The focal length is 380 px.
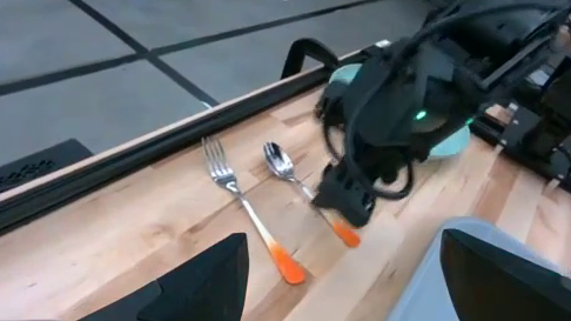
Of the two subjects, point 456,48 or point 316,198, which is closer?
point 456,48

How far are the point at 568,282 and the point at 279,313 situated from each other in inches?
12.16

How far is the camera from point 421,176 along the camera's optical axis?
1.830 feet

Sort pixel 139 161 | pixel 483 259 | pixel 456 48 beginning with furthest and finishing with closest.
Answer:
1. pixel 139 161
2. pixel 456 48
3. pixel 483 259

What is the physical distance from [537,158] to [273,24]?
2788mm

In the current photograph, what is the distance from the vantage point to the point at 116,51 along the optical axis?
2281 millimetres

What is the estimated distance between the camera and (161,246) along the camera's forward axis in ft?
1.216

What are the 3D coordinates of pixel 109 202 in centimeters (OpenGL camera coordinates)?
(-17.7, -4.3, -39.3)

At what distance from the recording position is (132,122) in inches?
72.78

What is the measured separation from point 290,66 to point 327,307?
1.630 feet

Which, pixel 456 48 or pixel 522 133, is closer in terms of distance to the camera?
pixel 456 48

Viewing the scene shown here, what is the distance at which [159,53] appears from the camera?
7.822ft

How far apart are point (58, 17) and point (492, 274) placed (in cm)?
283.3

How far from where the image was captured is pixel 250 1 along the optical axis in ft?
11.148

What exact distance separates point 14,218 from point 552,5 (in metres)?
0.477

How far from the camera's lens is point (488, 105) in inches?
12.32

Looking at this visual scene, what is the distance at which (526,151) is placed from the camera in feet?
2.150

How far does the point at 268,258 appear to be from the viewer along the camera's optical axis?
39.0 cm

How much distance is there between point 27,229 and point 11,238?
0.013 meters

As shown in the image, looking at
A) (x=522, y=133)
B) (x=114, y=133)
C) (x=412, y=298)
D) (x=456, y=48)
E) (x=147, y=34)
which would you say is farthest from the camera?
(x=147, y=34)

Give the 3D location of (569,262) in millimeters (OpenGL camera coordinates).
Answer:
(398, -143, -499)

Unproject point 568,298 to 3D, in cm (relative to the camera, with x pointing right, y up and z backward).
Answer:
(4.9, -2.4, -6.1)

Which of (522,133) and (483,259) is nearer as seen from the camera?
(483,259)
